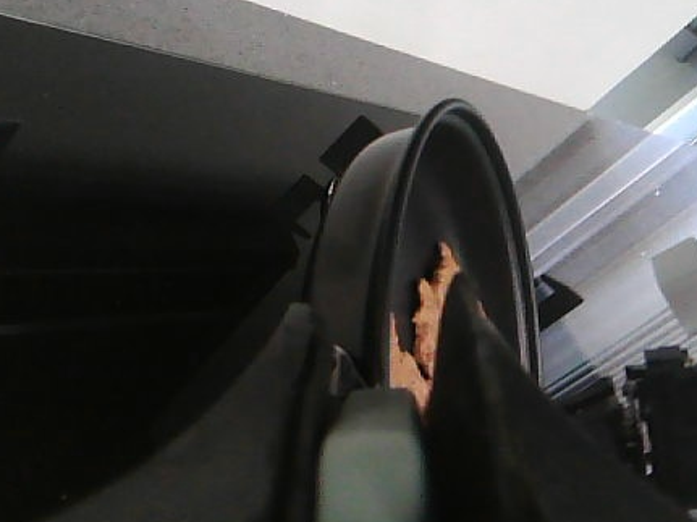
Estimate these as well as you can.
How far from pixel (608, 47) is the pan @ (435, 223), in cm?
It comes to 82.5 cm.
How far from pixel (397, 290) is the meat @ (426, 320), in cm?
It comes to 1.2 cm.
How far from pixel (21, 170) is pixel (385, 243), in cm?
It comes to 29.8 cm.
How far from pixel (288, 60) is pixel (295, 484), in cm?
It comes to 59.3 cm.
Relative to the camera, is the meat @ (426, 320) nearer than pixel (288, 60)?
Yes.
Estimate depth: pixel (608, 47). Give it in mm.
Pixel (608, 47) sits about 978 mm away.
